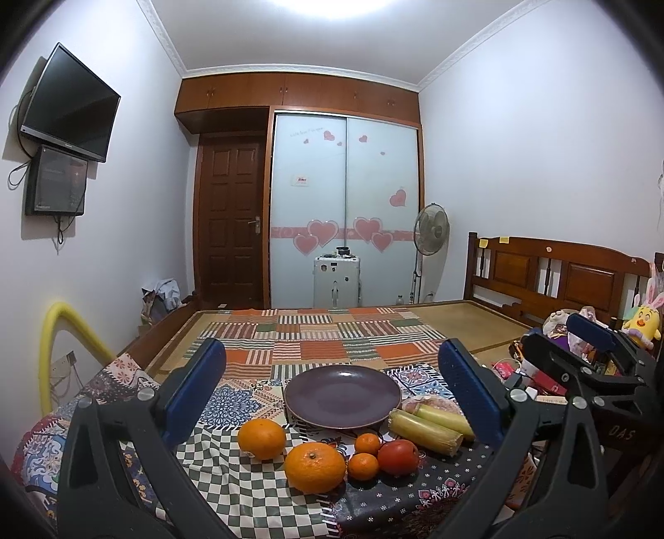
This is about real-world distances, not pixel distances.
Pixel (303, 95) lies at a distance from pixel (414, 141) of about 1.23 m.
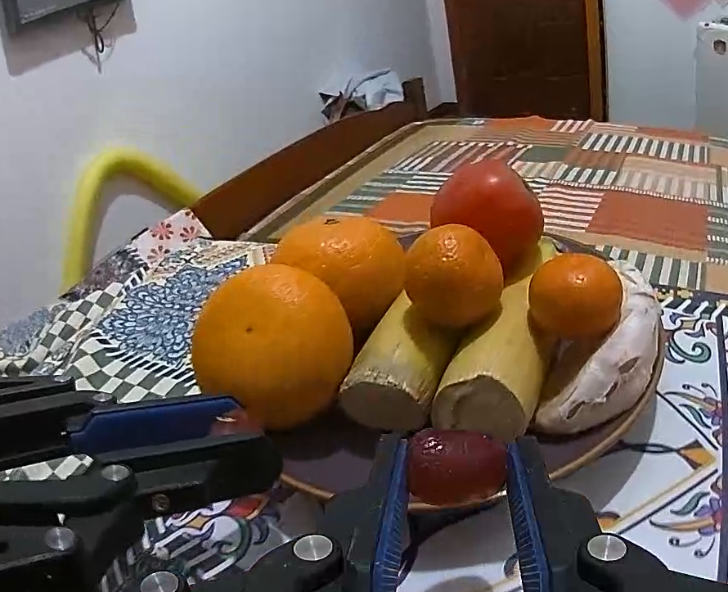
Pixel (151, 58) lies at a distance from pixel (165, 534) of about 1.50 m.
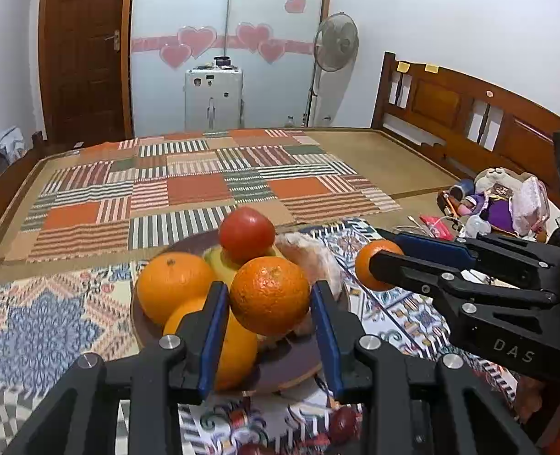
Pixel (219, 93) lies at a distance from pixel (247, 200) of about 1.11 m.
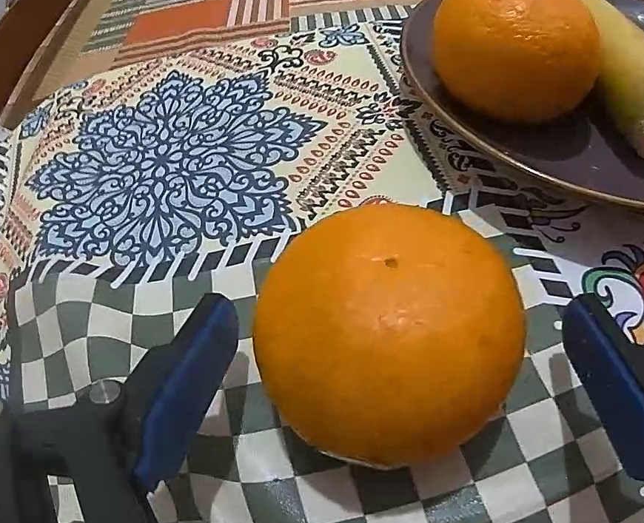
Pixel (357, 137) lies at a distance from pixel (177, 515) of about 0.16 m.
